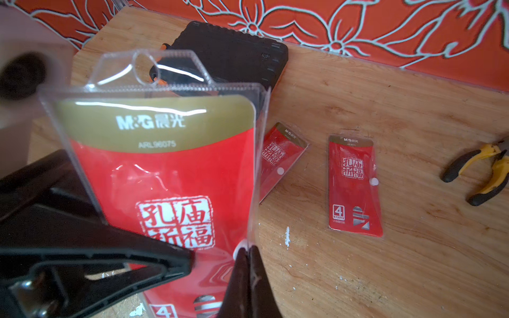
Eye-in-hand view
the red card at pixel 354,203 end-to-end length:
16.4 cm
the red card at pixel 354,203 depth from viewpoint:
29.8 cm
